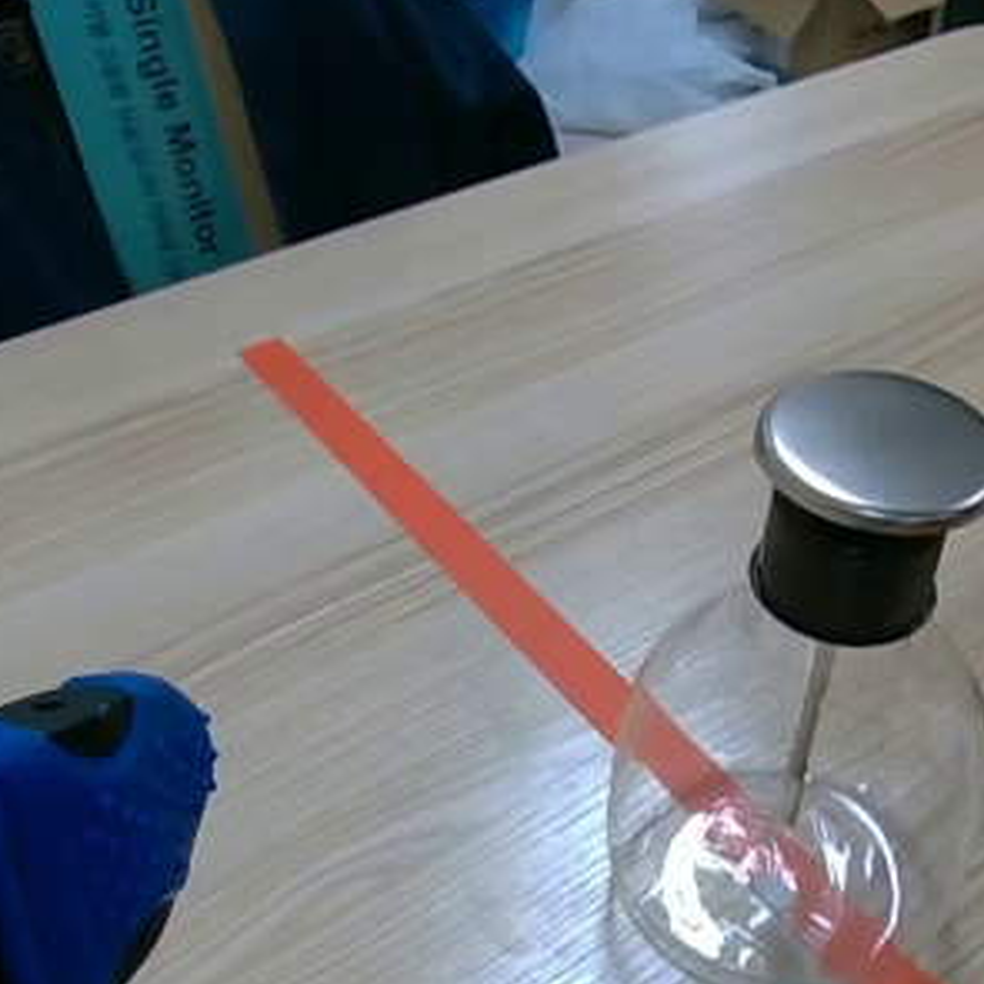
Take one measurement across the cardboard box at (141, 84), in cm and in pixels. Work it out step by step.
Real span ≈ 8.3 cm
Endpoints: (49, 131), (222, 44)
Apparent span = √((222 − 49)² + (131 − 44)²) = 194 px
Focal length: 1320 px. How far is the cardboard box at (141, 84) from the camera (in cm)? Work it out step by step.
Distance = focal length × real span ÷ apparent span = 1320 × 8.3 ÷ 194 = 56.5 cm
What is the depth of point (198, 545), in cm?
44.7
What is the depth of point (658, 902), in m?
0.33
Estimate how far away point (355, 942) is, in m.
0.35
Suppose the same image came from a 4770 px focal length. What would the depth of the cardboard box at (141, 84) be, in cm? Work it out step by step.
Distance = focal length × real span ÷ apparent span = 4770 × 8.3 ÷ 194 = 204.1 cm
